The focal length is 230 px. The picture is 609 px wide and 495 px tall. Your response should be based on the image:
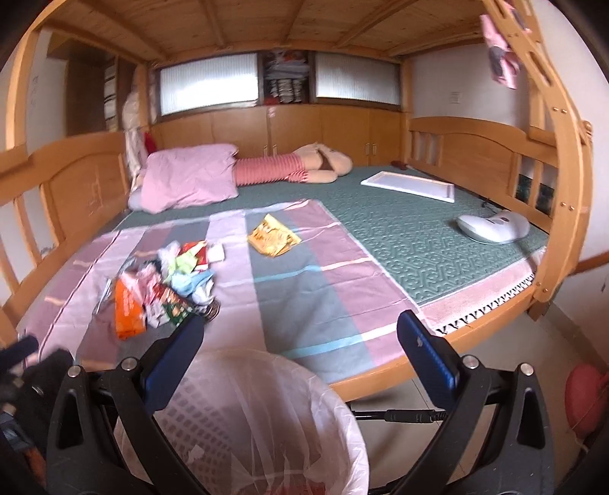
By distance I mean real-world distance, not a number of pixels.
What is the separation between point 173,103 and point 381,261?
169.9 cm

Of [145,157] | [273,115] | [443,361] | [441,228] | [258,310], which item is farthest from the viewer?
[273,115]

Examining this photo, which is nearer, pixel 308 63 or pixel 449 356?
pixel 449 356

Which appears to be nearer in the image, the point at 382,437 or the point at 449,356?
the point at 449,356

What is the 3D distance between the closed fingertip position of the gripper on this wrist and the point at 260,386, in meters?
0.190

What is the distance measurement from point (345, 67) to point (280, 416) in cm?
195.0

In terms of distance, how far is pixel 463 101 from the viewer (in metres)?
0.992

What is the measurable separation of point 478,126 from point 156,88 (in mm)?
2090

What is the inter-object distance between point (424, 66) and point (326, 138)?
1.010 m

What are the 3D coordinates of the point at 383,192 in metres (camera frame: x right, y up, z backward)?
(0.397, 0.265, -1.064)

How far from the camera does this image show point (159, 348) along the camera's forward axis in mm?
75

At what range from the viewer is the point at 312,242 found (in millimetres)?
632

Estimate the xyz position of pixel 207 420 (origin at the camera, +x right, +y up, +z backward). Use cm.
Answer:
(-14.6, -26.9, -26.8)

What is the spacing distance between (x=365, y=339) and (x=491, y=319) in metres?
0.330

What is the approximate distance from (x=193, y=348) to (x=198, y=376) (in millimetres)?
212

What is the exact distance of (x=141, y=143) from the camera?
1.081 m

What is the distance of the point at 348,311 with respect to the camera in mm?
406

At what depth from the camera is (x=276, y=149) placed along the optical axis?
59.97 inches

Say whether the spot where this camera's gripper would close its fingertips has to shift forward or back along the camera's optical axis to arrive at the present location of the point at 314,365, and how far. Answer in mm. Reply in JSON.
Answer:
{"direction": "forward", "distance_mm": 188}

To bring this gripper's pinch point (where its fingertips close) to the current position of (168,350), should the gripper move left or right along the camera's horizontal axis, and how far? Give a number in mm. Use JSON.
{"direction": "left", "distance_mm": 54}

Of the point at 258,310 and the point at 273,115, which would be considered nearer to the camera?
the point at 258,310

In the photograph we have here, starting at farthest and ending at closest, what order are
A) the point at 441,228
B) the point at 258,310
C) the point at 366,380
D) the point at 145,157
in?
the point at 145,157
the point at 441,228
the point at 258,310
the point at 366,380

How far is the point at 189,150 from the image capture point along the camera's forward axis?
114.2cm

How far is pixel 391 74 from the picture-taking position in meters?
1.404

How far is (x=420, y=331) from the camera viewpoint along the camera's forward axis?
0.290 feet

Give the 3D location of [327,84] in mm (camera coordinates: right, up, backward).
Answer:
(188, 1185, -1403)

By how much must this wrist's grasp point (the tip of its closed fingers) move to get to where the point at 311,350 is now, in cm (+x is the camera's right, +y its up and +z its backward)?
(1.4, -12.3, -20.9)
